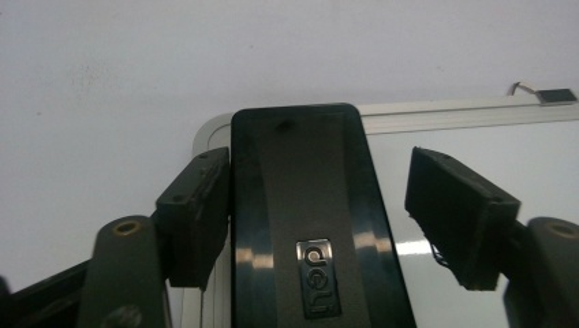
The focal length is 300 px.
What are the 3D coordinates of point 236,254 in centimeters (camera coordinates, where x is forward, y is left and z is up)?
(7.7, 1.3, -2.4)

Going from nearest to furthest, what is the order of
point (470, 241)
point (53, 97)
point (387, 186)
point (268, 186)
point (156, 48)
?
1. point (470, 241)
2. point (268, 186)
3. point (387, 186)
4. point (53, 97)
5. point (156, 48)

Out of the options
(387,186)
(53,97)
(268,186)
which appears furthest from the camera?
(53,97)

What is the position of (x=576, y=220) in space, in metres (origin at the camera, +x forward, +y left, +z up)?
(0.122, -0.120, -0.024)

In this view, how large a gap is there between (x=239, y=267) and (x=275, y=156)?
3.9 cm

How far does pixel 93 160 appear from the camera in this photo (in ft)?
0.468

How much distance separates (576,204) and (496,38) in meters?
0.119

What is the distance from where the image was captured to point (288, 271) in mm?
83

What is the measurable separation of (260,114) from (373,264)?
2.46 inches

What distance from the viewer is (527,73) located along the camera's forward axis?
17.6cm

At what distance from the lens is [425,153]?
3.44 inches

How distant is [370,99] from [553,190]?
0.092 m

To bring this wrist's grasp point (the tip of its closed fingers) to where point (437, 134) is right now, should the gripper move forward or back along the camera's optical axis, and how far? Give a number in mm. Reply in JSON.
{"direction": "forward", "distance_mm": 29}

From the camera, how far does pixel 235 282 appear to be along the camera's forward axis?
0.078 m

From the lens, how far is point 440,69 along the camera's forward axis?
0.176 metres

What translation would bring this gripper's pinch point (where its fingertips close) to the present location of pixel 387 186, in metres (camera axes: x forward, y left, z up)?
(0.015, -0.032, -0.003)

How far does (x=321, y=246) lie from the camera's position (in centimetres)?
8.6

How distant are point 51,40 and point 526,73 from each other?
0.294m

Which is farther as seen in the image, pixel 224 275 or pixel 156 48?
pixel 156 48

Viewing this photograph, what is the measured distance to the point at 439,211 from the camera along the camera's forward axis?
80mm

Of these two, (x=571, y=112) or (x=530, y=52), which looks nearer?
(x=571, y=112)

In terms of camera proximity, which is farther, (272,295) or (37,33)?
(37,33)

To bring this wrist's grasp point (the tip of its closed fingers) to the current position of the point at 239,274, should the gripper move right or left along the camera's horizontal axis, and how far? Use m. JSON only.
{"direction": "left", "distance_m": 0.024}

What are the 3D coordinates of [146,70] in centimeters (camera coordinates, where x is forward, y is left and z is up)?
(17.3, 8.3, 5.5)

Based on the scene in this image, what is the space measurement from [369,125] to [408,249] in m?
0.059

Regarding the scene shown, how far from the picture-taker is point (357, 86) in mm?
168

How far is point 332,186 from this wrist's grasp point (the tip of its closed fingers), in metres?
0.017
